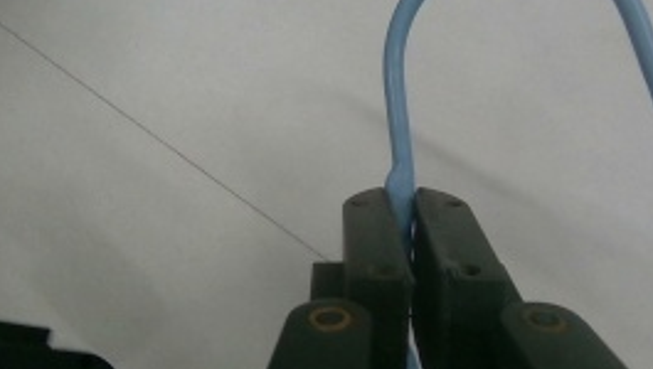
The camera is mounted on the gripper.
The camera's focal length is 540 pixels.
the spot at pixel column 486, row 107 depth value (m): 0.167
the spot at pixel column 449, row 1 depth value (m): 0.180
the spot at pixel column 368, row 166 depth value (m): 0.165
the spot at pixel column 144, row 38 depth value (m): 0.188
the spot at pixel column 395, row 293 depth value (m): 0.073
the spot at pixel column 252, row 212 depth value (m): 0.164
